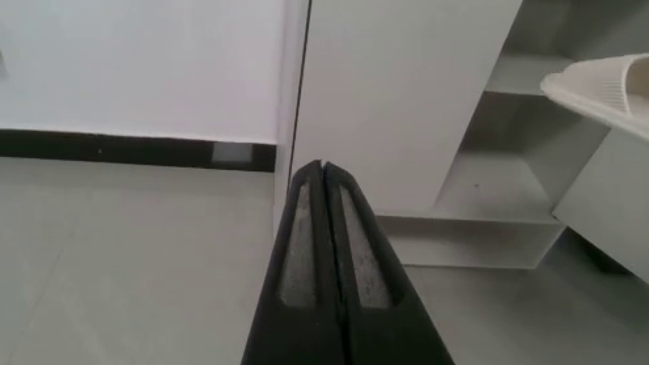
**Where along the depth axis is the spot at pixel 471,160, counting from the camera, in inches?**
34.1 in

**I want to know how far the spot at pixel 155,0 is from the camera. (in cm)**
73.6 cm

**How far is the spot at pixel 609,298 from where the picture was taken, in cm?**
87.0 cm

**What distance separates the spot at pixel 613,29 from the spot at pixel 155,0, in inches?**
29.4 in

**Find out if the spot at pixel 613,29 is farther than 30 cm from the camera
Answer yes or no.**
yes

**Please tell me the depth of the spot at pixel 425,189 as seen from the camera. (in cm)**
70.9 cm

